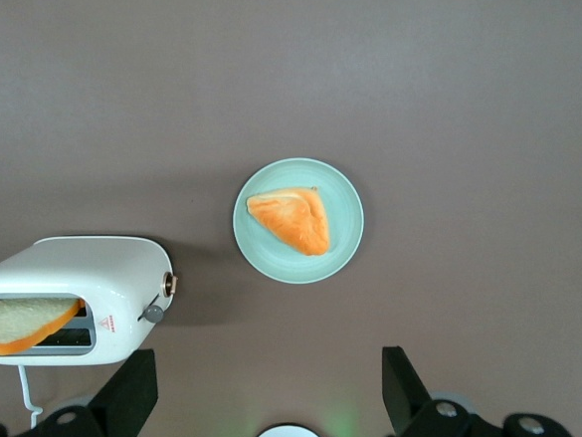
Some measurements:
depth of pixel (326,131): 57.7 centimeters
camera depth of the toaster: 47.3 centimeters
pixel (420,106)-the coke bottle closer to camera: not found
